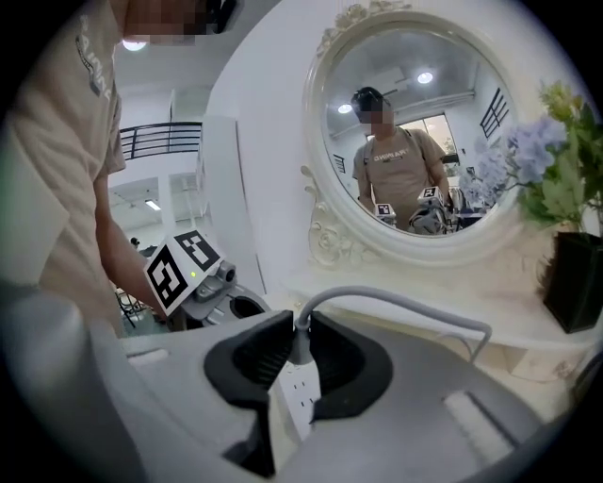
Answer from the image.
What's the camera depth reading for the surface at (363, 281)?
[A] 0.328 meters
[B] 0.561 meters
A
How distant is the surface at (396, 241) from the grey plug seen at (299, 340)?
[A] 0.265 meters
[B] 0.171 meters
A
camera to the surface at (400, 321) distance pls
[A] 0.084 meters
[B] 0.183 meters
B
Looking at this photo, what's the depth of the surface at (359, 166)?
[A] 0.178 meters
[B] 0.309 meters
B
